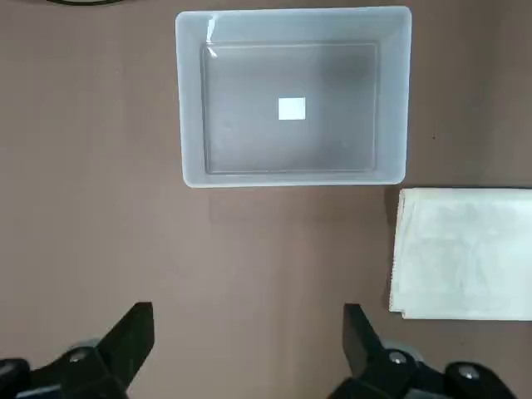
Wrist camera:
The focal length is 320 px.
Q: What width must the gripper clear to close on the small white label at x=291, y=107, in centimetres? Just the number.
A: 4.6
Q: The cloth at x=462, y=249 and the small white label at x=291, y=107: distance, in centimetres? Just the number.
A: 39.3
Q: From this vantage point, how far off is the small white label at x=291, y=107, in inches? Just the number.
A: 21.8
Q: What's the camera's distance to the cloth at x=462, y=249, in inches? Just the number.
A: 22.4
